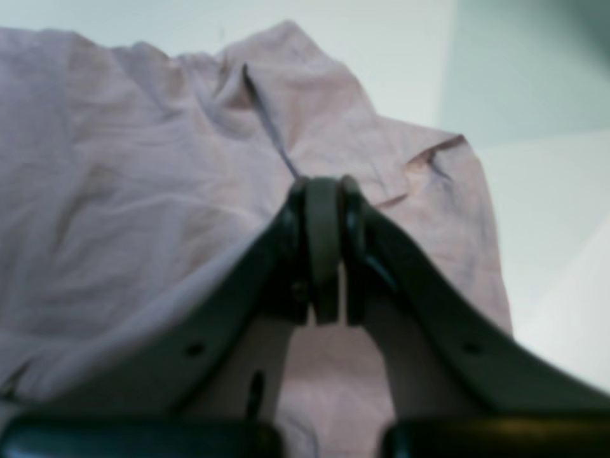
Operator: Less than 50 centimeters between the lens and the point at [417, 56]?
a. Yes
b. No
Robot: a.
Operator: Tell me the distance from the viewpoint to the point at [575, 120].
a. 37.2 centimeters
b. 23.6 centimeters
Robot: b.
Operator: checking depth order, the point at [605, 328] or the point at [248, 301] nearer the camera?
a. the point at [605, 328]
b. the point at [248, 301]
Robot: b.
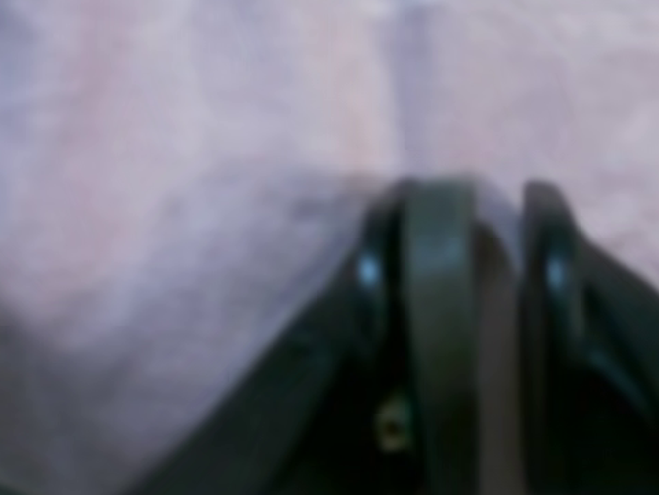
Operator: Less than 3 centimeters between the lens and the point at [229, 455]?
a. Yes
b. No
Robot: b.
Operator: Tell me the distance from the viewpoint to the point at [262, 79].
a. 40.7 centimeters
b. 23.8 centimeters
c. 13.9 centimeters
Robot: c.
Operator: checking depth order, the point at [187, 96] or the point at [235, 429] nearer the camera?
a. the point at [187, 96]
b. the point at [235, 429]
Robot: b.
